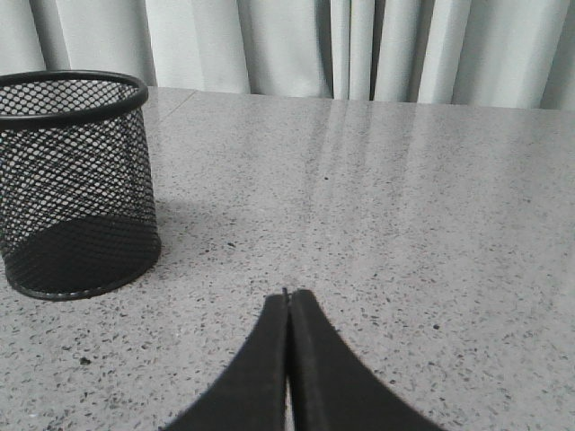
Relative to the camera, the bucket at (71, 184) sits at a depth of 202 millimeters.
Checking the spot at (93, 82) against the spot at (174, 310), the farther from the camera turns out to be the spot at (93, 82).
From the look of it, the spot at (516, 152) is 427 millimeters from the camera.
From the look of it, the spot at (279, 153) is 407 millimeters from the camera.
The extra depth of the spot at (211, 201) over the spot at (363, 347) is 117 millimeters.
The distance from the camera to the spot at (139, 369) is 187 millimeters.
Taking depth into account, the bucket at (71, 184) and the spot at (174, 310) are 77 millimeters apart.
